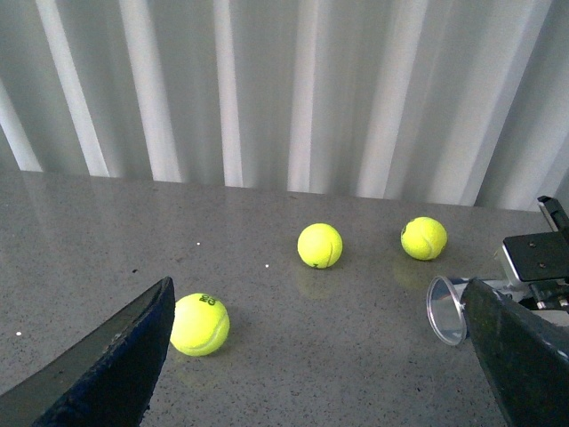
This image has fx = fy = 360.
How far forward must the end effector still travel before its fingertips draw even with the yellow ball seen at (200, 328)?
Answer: 18.0 cm
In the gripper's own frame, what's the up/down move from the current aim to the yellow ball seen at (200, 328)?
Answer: Down 20.9 cm
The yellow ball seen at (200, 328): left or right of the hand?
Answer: Left
